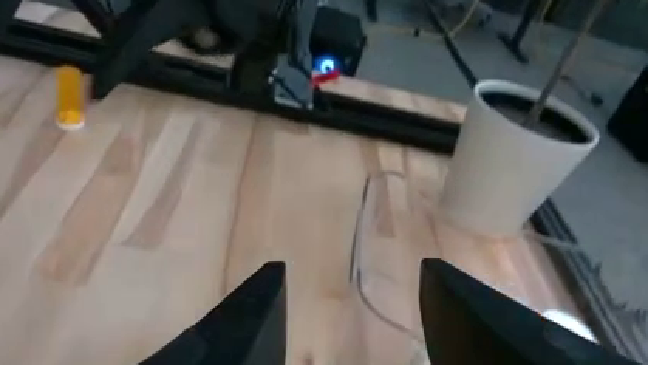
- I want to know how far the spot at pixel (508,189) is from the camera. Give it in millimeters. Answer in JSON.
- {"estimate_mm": 518}
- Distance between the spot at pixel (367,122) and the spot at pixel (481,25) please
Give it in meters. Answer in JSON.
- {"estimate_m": 4.437}
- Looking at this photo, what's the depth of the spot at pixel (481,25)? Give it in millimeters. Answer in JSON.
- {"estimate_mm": 4677}
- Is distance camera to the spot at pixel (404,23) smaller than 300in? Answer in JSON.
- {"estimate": true}
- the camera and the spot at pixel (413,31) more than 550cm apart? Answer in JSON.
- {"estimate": false}
